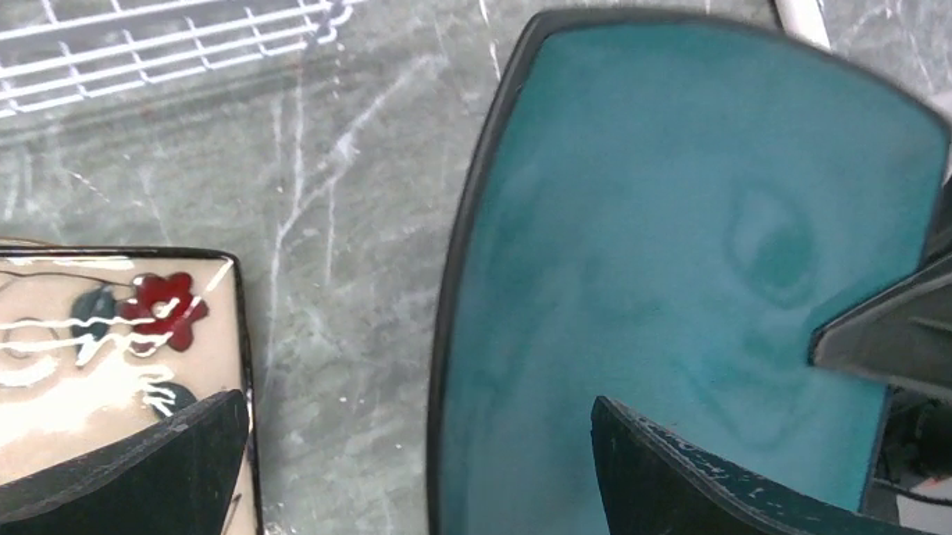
(1) To make the centring error on the brown floral plate at (36, 348) worse, should the camera be rotated right or left?
Solution: Right.
(2) Would the brown floral plate at (36, 348) sit on the left once the photo is rotated through 180 degrees?
Solution: No.
